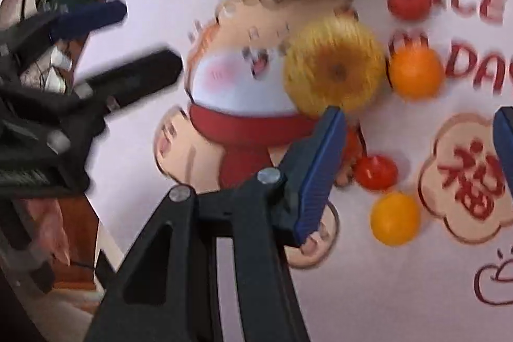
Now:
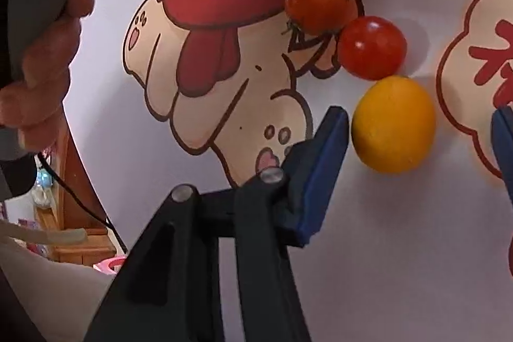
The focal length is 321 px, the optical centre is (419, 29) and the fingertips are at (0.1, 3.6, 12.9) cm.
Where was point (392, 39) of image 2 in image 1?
[388, 165]
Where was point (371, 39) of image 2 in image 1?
[377, 171]
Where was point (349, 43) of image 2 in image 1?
[361, 170]
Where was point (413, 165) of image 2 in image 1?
[410, 241]
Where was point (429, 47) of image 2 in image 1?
[411, 167]
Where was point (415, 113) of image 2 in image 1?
[407, 207]
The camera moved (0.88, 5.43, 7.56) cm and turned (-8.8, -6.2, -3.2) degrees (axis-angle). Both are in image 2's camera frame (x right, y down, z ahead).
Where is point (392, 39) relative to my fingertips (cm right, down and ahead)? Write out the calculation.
Same point in image 1: (388, 165)
Lens distortion: too large to triangulate
Depth by eye ≈ 12.8 cm
Right of the camera = (x − centre x) × depth ÷ focal length = (392 − 419) × 12.8 ÷ 321 = -1.1 cm
Down from the camera = (y − centre y) × depth ÷ focal length = (39 − 29) × 12.8 ÷ 321 = 0.4 cm
From the fingertips = (right, down, depth) − fingertips = (-1.1, 0.4, 12.8) − (0.1, 3.6, 12.9) = (-1.2, -3.2, -0.1) cm
Would the fingertips close on that exact spot? no
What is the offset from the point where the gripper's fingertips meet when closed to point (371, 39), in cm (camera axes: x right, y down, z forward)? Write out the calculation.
Same point in image 1: (377, 171)
Lens distortion: too large to triangulate
Depth by eye ≈ 12.6 cm
Right of the camera = (x − centre x) × depth ÷ focal length = (371 − 419) × 12.6 ÷ 321 = -1.9 cm
Down from the camera = (y − centre y) × depth ÷ focal length = (39 − 29) × 12.6 ÷ 321 = 0.4 cm
From the fingertips = (right, down, depth) − fingertips = (-1.9, 0.4, 12.6) − (0.1, 3.6, 12.9) = (-2.0, -3.2, -0.3) cm
Would the fingertips close on that exact spot? no
